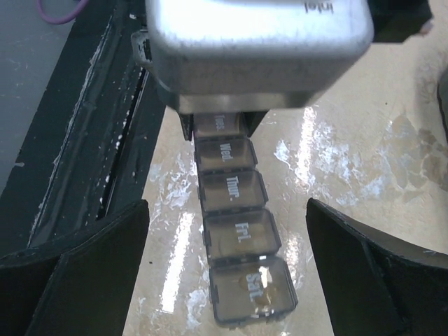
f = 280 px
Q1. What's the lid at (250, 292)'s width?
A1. About 27 mm.

